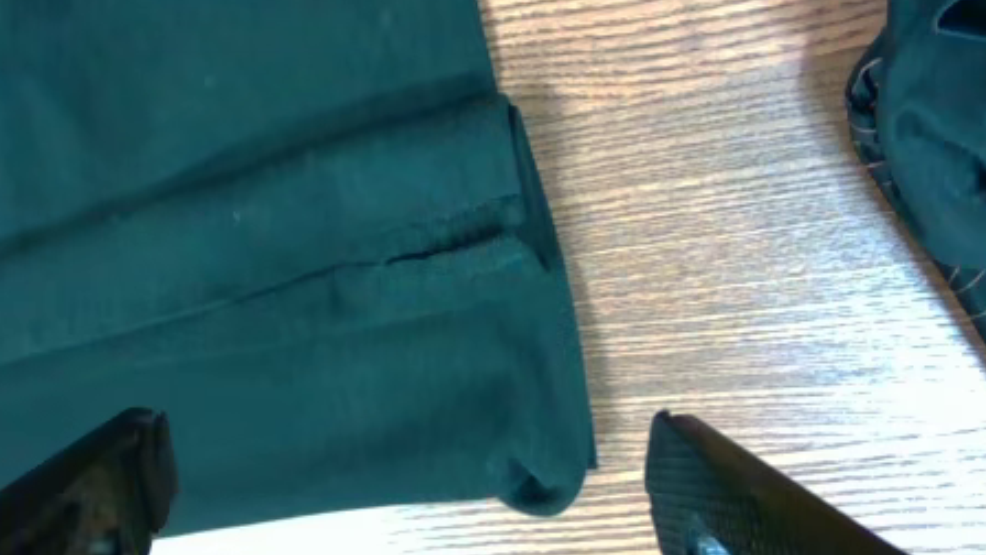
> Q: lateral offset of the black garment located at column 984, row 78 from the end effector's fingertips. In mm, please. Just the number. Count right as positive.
+134
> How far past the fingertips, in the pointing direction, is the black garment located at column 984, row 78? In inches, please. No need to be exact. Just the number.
4
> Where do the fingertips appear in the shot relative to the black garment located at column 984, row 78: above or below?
below
